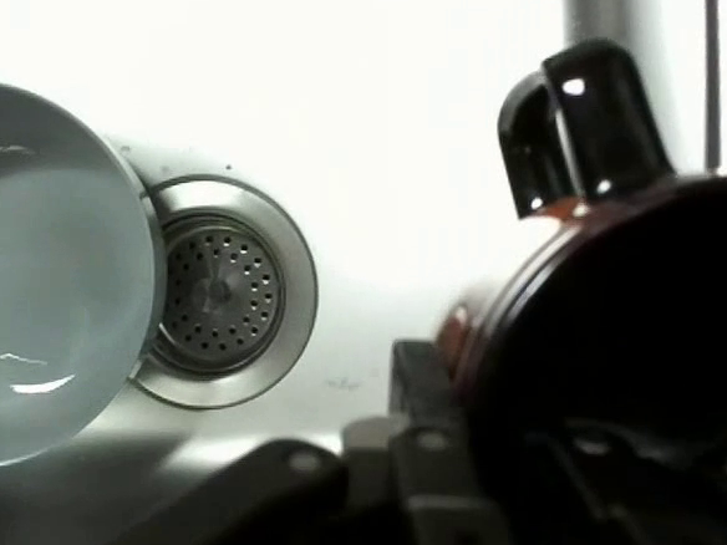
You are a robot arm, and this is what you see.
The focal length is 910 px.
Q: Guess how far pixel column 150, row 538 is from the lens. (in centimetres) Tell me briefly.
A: Roughly 10.0 cm from the viewpoint.
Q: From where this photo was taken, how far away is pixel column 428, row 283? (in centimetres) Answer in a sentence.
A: That's 45.4 cm.
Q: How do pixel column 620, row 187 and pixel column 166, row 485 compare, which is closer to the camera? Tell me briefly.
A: Going with pixel column 620, row 187.
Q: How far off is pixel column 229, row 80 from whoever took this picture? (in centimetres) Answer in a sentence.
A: Its depth is about 46.1 cm.
